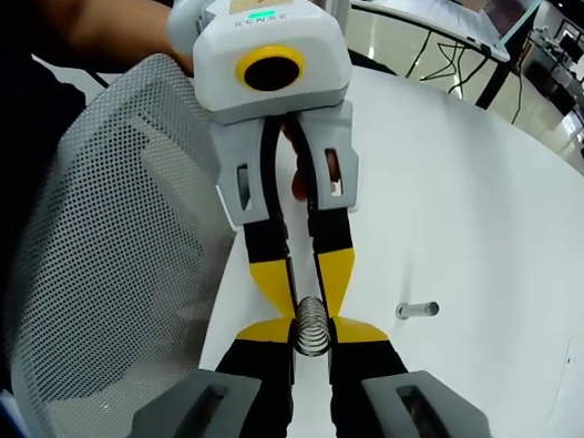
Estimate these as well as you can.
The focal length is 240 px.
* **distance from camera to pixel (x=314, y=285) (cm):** 21.2
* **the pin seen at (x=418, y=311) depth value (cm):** 15.7
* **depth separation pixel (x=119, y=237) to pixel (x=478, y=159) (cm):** 10.8
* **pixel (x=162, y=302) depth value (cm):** 21.3
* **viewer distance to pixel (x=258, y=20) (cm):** 6.1
